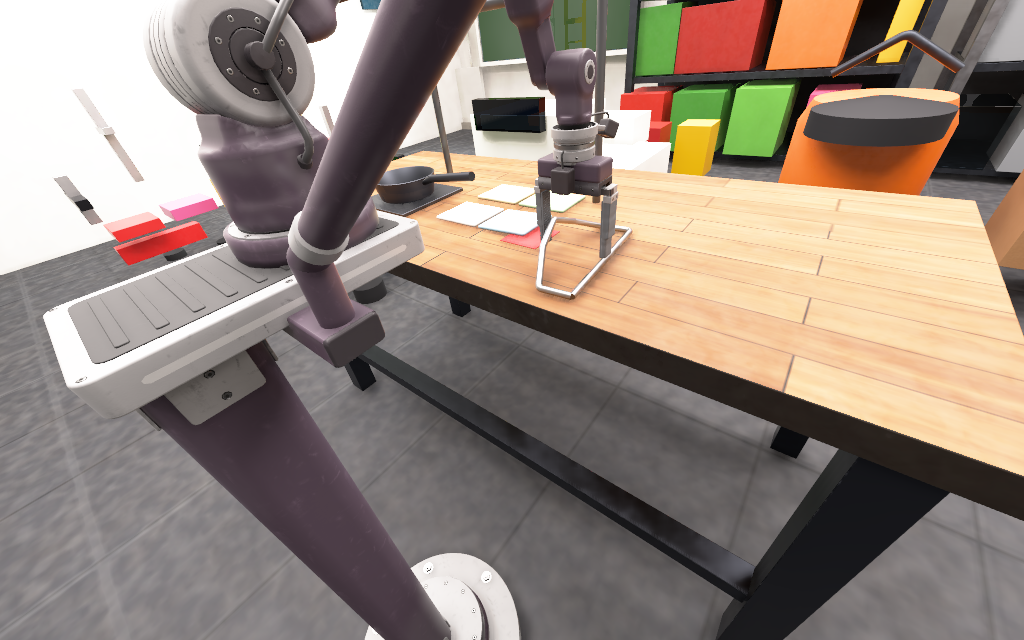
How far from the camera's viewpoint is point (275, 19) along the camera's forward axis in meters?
0.243

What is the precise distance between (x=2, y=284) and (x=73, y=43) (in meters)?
2.005

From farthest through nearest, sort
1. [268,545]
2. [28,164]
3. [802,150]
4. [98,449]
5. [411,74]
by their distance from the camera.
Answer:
1. [28,164]
2. [802,150]
3. [98,449]
4. [268,545]
5. [411,74]

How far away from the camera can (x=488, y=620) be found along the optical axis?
86.7 centimetres

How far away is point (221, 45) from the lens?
0.236m

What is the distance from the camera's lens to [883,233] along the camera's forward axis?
25.44 inches

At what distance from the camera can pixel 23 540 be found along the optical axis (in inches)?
47.02

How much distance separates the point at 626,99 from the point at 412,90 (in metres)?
4.172

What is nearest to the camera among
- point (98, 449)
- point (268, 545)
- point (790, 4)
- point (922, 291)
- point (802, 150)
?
point (922, 291)

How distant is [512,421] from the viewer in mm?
1370

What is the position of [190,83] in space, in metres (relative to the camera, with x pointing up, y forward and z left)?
(0.152, 0.241, 0.207)

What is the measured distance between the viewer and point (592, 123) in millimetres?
573

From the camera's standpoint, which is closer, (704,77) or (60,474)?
(60,474)

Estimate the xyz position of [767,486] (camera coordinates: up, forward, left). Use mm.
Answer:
(-485, 1090, -744)

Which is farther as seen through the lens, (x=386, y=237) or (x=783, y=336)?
(x=783, y=336)

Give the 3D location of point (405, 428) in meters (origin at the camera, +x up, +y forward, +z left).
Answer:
(-0.404, 1.395, 0.397)

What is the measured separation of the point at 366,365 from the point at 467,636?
40.38 inches

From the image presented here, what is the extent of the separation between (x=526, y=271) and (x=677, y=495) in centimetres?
86.8

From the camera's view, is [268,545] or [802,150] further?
[802,150]

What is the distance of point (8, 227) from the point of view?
3.045m

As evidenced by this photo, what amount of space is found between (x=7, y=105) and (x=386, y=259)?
4799 mm

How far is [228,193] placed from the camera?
0.937 ft

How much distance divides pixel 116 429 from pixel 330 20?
2.067 m
